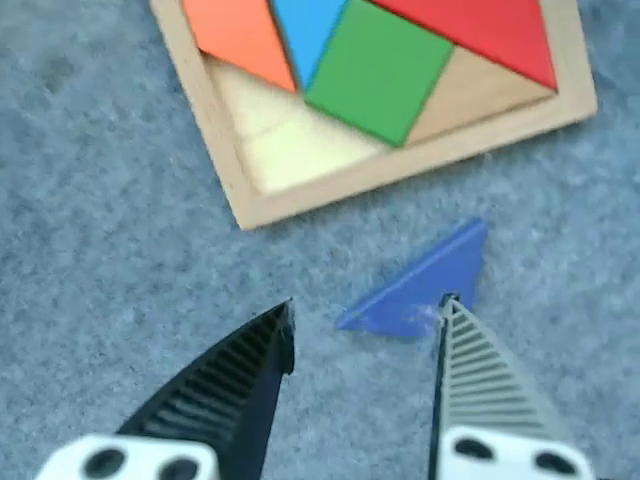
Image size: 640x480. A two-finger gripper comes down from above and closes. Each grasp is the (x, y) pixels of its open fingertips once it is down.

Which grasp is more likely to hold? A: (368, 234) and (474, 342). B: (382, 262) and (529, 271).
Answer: A

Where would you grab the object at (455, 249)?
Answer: [[403, 186], [418, 379]]

